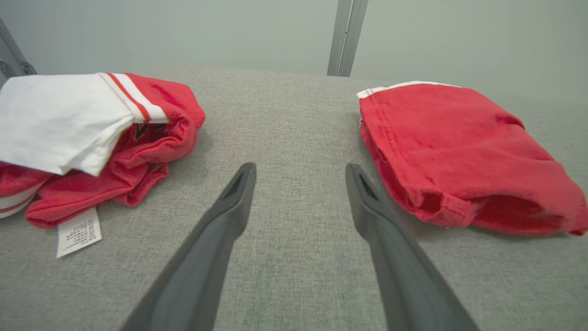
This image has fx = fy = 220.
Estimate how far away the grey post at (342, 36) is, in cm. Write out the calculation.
True size ≈ 7.3 cm
Opposite edges: (332, 35), (358, 39)
Size in pixels = √((358 − 332)² + (39 − 35)²) = 26 px
Depth = focal length × true size ÷ size in pixels = 220 × 7.3 ÷ 26 = 61.8 cm
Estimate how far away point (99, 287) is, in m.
0.13
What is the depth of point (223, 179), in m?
0.19
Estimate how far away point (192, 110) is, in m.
0.18
